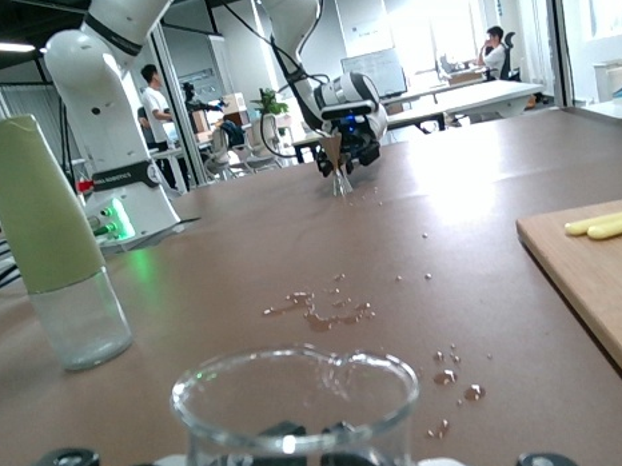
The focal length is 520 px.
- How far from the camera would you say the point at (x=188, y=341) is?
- 20.0 in.
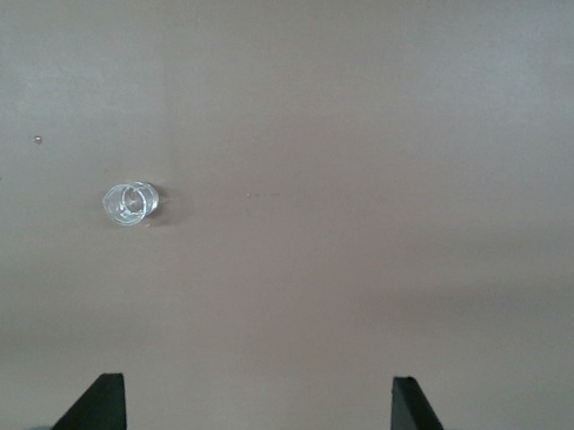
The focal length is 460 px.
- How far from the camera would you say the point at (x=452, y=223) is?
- 23.2 in.
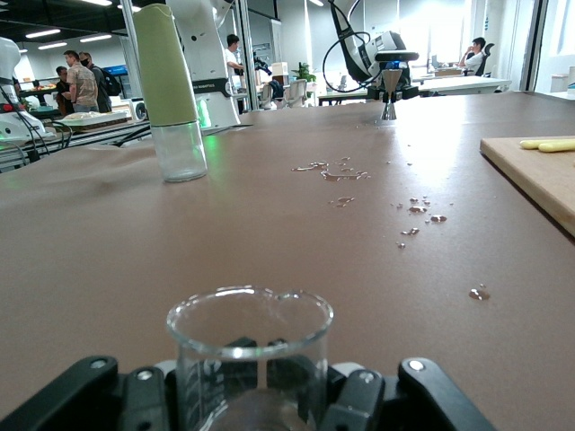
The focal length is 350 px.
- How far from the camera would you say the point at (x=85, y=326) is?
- 8.2 in.
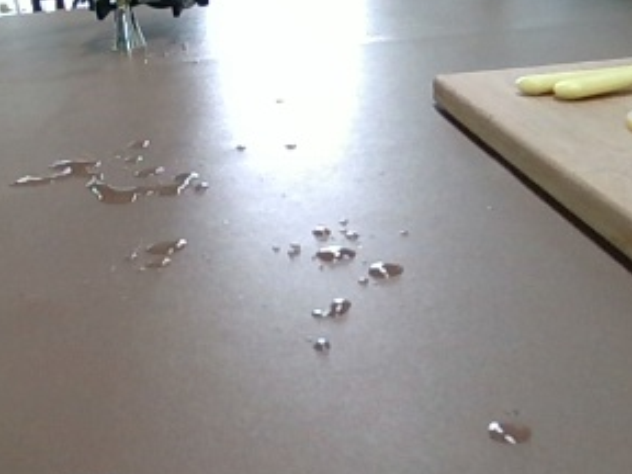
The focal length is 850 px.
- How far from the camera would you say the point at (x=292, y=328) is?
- 11.8 in.
